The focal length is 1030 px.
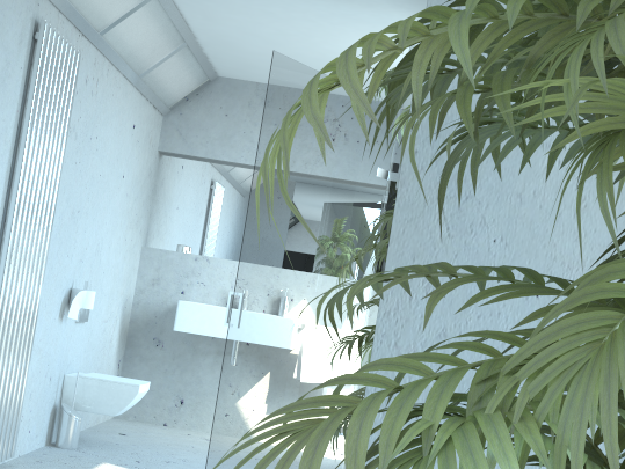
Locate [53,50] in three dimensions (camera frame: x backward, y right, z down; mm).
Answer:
(-2010, -495, -352)

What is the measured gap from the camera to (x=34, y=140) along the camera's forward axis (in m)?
2.00

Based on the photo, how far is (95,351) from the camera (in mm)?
1961

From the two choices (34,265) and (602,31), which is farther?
(34,265)

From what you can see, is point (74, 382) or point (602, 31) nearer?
point (602, 31)

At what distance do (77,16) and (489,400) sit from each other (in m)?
1.52

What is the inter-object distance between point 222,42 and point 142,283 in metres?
0.49

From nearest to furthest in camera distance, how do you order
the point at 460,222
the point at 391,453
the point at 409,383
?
the point at 391,453
the point at 409,383
the point at 460,222

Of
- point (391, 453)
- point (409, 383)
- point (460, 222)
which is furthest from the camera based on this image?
point (460, 222)

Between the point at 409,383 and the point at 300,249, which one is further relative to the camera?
the point at 300,249

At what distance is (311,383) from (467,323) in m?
0.32

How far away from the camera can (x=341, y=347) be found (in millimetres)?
1938

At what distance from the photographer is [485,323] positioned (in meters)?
1.91

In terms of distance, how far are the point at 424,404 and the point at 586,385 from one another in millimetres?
110

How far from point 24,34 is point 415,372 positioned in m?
1.49

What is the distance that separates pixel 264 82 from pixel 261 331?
0.48 m

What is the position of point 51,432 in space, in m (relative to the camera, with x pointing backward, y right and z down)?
(-1.95, -0.50, 0.38)

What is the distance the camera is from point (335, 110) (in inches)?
77.7

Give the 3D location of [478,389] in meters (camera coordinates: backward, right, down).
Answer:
(-0.72, 0.12, 0.11)

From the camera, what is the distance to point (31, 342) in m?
1.97

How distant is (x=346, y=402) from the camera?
2.44 ft

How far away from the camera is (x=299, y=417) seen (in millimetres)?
741

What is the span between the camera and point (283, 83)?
1.98 metres
